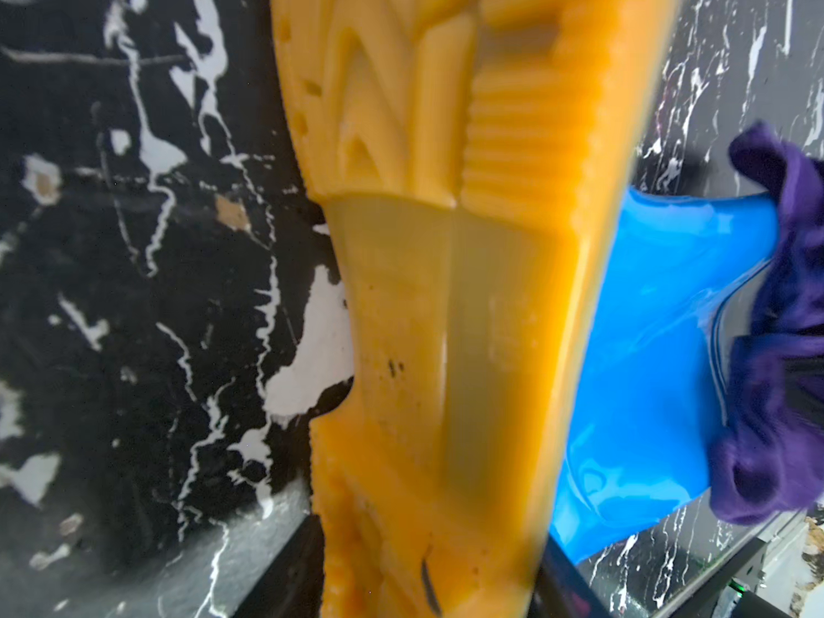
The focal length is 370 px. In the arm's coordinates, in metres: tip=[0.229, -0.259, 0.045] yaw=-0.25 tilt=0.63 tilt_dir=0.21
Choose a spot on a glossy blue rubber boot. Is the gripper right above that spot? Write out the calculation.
Glossy blue rubber boot: pixel (693, 247)
Spot straight below the gripper: (421, 535)
Gap right in the image ~ 0.132 m
Gap up in the image ~ 0.066 m
Image right, in the arm's axes = (cos(yaw), sin(yaw)) = (cos(-0.25), sin(-0.25)) = (0.969, -0.247)
Image up, in the arm's axes = (-sin(yaw), cos(yaw)) = (0.247, 0.969)
Move = gap right * image right + gap up * image up = 0.132 * (0.969, -0.247) + 0.066 * (0.247, 0.969) = (0.144, 0.031) m
New position = tip + move = (0.229, -0.259) + (0.144, 0.031) = (0.373, -0.228) m
Distance to move = sqrt(0.144**2 + 0.031**2) = 0.147 m
Lined up (within 0.02 m)? 0.147 >= 0.02, so no
